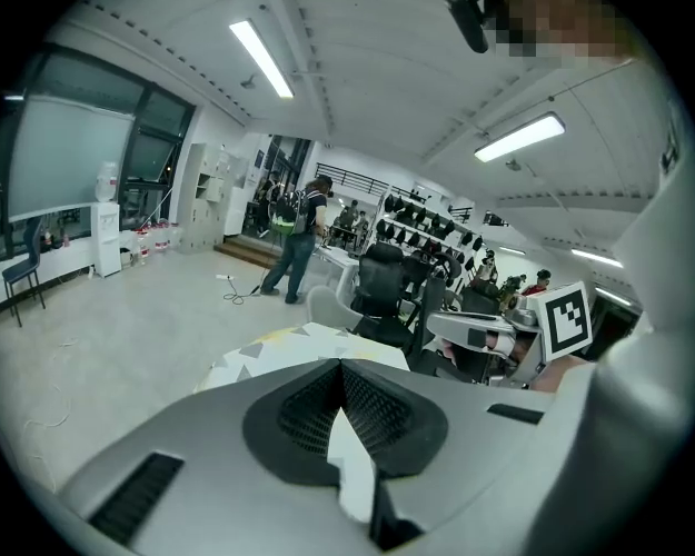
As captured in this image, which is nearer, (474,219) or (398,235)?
(398,235)

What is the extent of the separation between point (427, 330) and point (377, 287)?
78.7 centimetres

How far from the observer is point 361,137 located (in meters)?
2.740

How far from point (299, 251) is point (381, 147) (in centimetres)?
279.1

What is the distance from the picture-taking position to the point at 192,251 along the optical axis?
228.1 cm

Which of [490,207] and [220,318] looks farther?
[490,207]

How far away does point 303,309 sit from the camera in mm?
2074

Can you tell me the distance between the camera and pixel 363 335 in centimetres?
109.0

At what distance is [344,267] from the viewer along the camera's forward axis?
5.837 feet

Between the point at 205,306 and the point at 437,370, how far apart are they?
2070 millimetres

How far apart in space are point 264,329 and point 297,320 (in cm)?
40.6

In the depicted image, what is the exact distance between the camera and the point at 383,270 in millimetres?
1697

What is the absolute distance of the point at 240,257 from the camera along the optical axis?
281.6 centimetres

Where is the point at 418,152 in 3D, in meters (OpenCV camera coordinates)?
(1.381, -2.417, 2.664)

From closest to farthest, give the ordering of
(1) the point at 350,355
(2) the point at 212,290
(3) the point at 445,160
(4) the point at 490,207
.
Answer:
(1) the point at 350,355
(2) the point at 212,290
(3) the point at 445,160
(4) the point at 490,207

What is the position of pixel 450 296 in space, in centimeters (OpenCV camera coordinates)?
(190.5, 33.8, 281.0)

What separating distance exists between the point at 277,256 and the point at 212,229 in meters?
1.383

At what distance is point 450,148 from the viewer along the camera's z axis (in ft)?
5.993

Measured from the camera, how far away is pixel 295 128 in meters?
2.634

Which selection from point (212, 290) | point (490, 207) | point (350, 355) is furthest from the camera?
point (490, 207)

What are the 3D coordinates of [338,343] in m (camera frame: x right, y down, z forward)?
(-0.033, 0.247, 0.611)

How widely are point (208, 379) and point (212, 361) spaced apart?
962 mm
